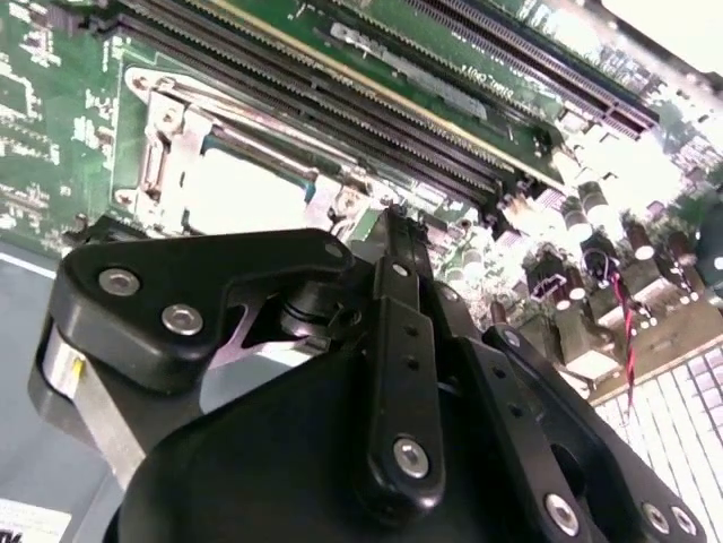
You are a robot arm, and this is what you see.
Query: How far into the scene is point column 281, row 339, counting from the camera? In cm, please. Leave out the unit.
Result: 10.7
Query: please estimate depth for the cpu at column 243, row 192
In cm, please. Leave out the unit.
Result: 16.7
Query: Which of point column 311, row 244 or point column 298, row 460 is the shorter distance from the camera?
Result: point column 298, row 460
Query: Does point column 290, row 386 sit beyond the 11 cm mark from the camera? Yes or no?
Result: No.
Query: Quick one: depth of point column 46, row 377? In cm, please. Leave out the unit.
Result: 7.9
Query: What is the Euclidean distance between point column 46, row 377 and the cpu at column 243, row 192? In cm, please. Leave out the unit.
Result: 10.1
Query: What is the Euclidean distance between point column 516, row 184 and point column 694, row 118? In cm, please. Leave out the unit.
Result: 5.6
